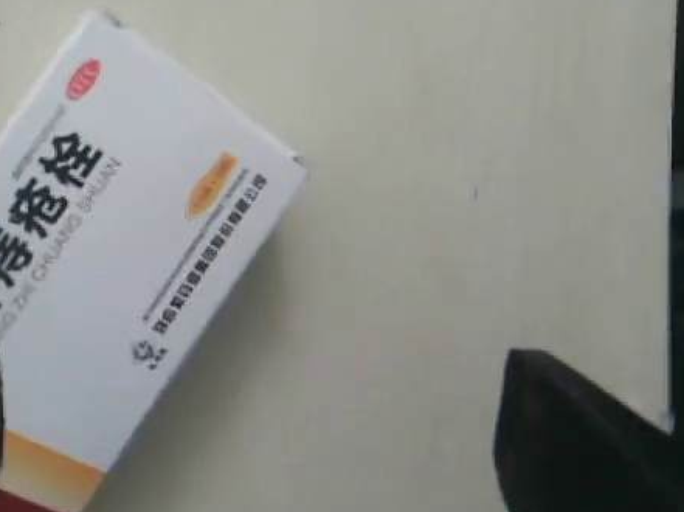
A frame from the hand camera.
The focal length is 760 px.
From the fingertips, the distance to the box at (123,200) comes to 5 centimetres.
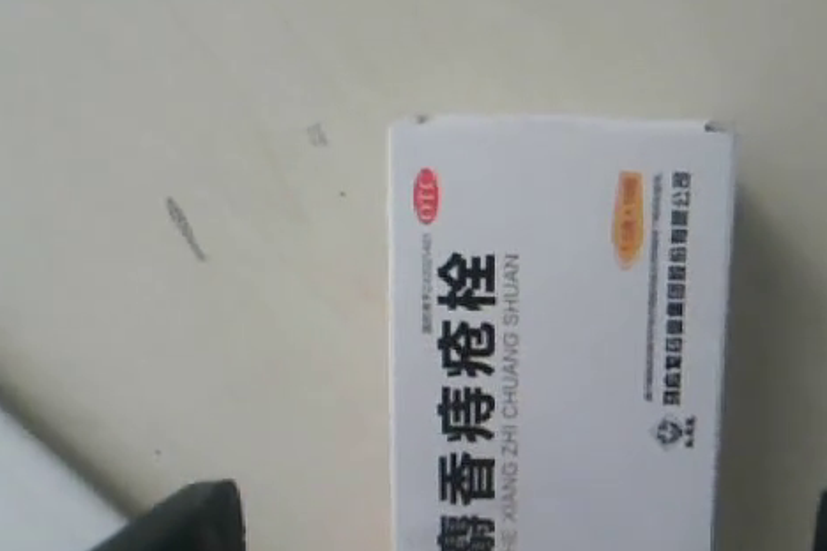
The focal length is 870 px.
From the fingertips, the distance to the box at (559,246) comes to 5 centimetres.
